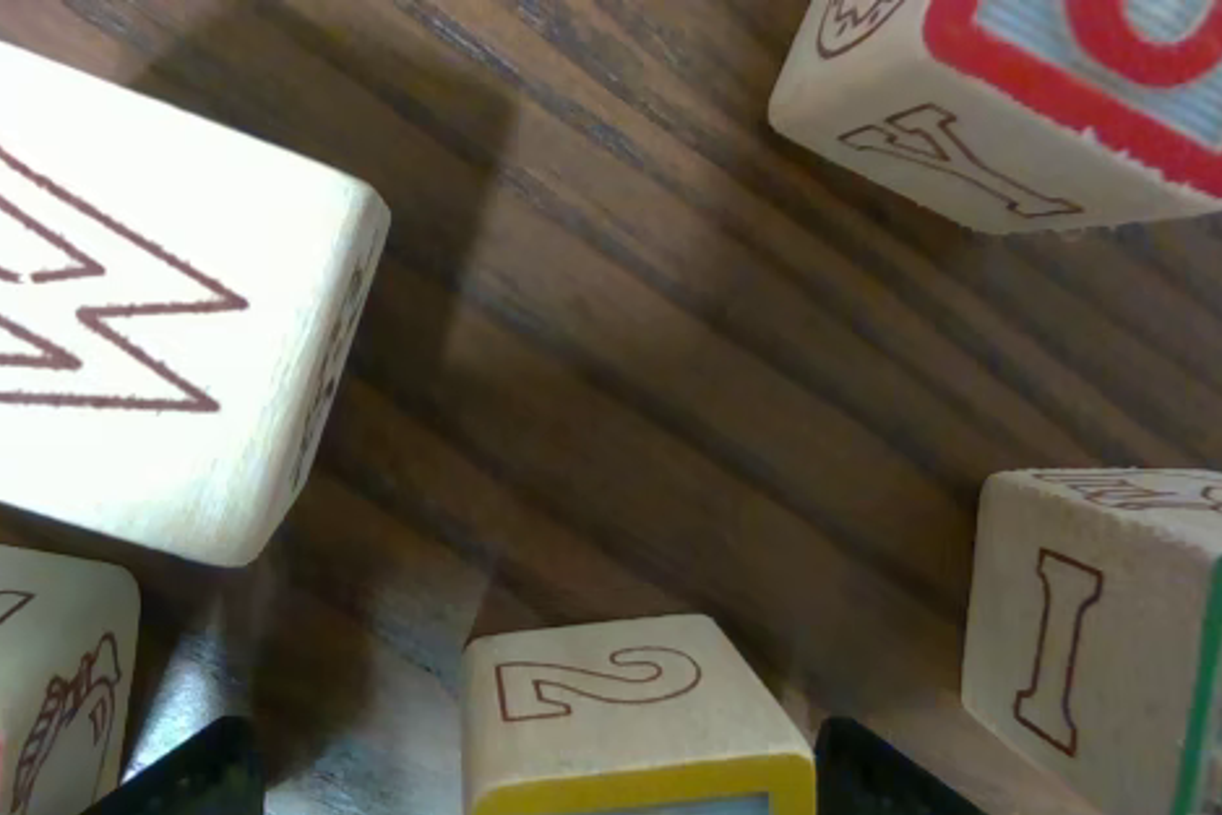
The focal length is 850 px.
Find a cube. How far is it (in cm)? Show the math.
Location: (121, 272)
Edge pixels: (34, 508), (166, 104)
Apparent size = sqrt((166 - 34)**2 + (508 - 104)**2) = 425 px
Real size ~ 2.9 cm
Distance = focal length * real size / apparent size = 850 * 2.9 / 425 = 5.8 cm
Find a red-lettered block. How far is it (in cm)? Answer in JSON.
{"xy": [1035, 113], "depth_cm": 6.0}
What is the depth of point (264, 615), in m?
0.094
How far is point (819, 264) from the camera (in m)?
0.091
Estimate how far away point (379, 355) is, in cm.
8.9
